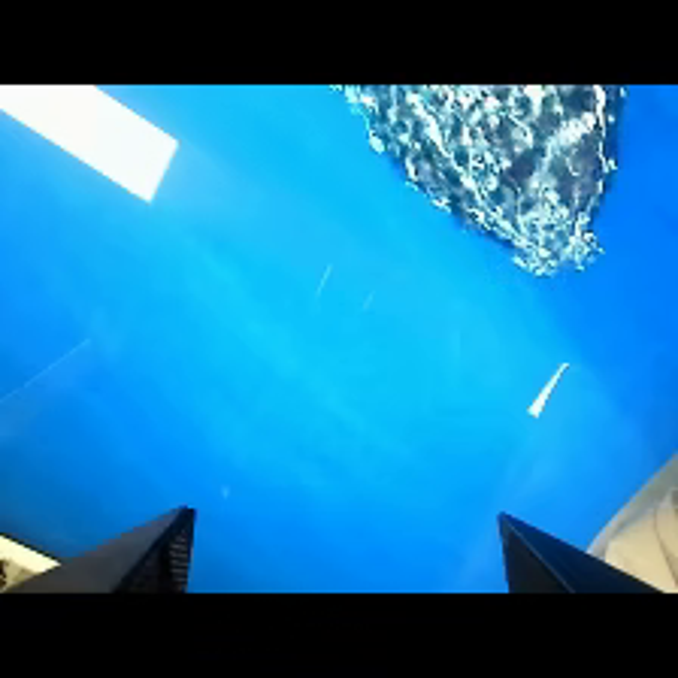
The point at (588,186) sits 32.9 cm from the camera.
From the camera's viewpoint, the farther of the point at (455,201) and the point at (364,516) is the point at (364,516).
distance from the point at (364,516) to the point at (622,155) is roughly 23.0 cm
The depth of the point at (98,500) is 41.0 cm.
Between the point at (180,407) and the point at (622,155), the greater distance from the camera belongs to the point at (180,407).
In camera coordinates, the point at (207,367) has a depth of 37.4 cm.
